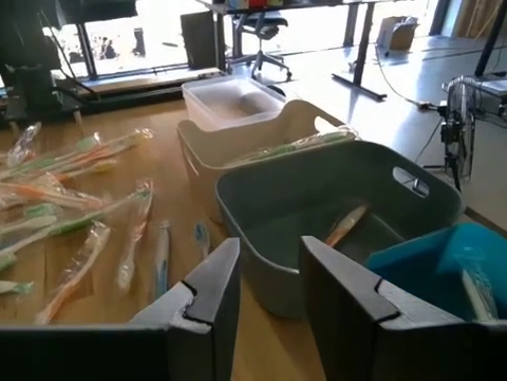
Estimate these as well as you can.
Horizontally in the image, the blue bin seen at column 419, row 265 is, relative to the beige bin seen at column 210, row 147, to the right.
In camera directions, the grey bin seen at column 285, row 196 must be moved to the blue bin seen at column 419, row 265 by 10.8 cm to the right, 5.9 cm down and 8.1 cm back.
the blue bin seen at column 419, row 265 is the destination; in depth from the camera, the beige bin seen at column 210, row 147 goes closer
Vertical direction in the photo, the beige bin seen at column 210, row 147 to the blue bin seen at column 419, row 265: down.
